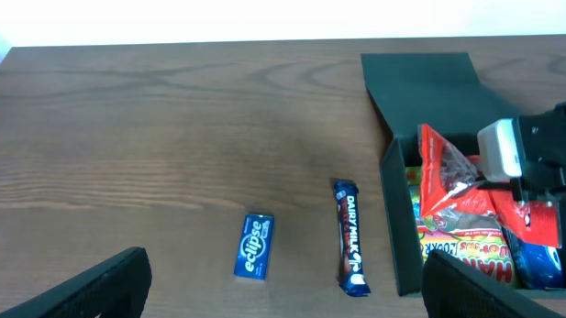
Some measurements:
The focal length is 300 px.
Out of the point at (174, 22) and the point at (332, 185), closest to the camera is the point at (332, 185).
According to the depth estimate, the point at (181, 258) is 394 millimetres from the camera.
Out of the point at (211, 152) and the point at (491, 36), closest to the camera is the point at (211, 152).
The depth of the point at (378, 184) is 433 millimetres.
